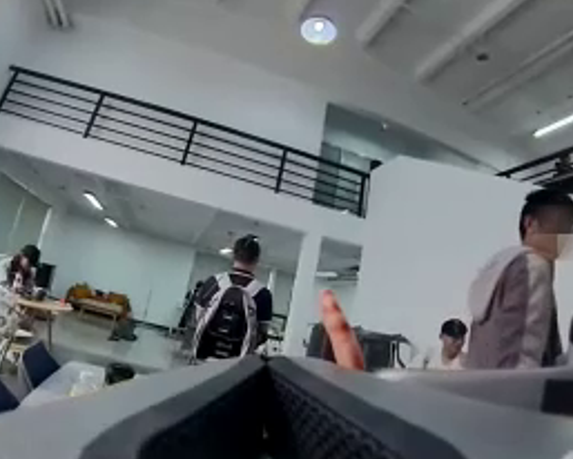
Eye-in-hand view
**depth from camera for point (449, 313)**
~11.0 ft

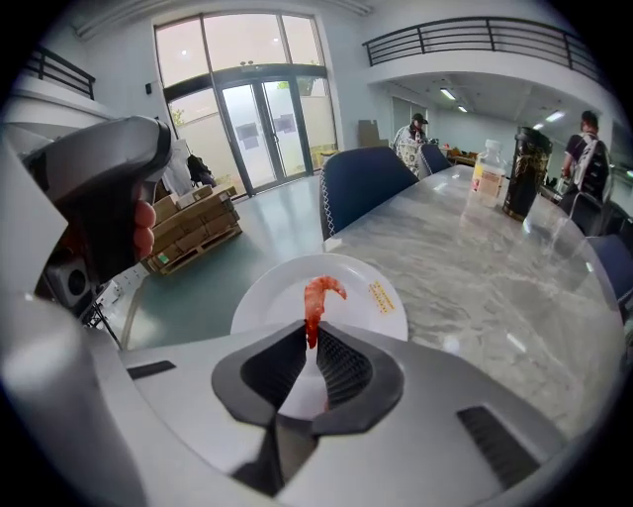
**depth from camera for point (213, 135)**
~6.9 ft

